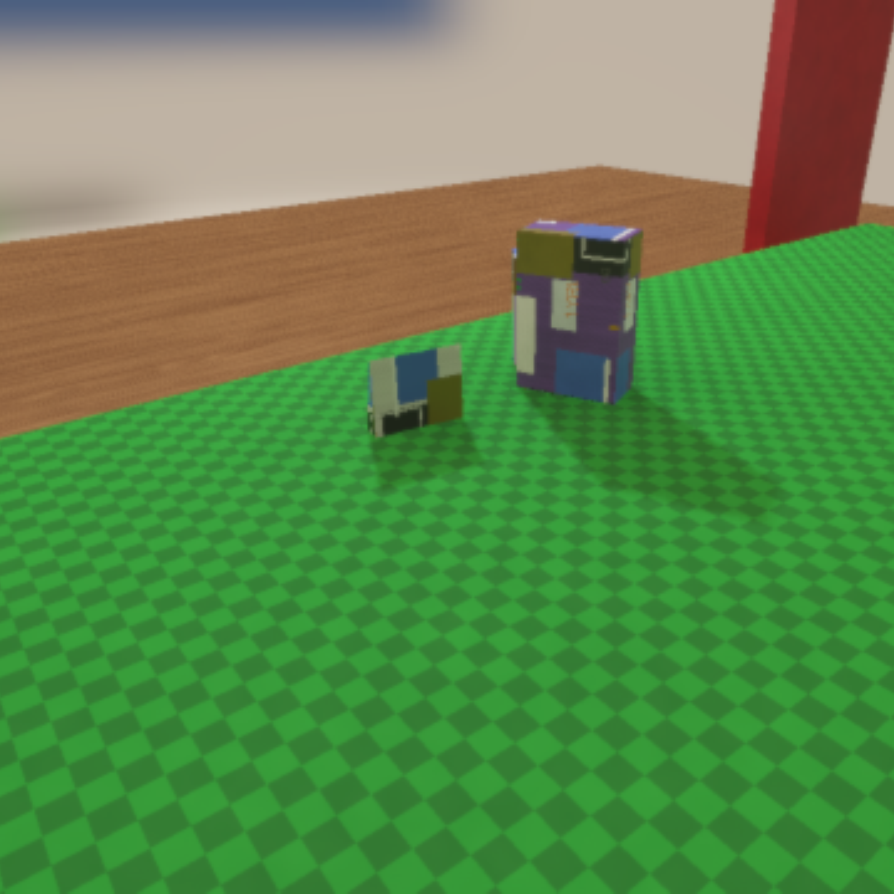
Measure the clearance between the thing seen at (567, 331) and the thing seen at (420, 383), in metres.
0.06
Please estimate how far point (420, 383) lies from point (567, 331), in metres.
0.11
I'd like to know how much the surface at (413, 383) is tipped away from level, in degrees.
90
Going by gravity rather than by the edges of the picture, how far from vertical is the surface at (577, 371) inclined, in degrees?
0
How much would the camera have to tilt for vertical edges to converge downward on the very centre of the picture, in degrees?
63
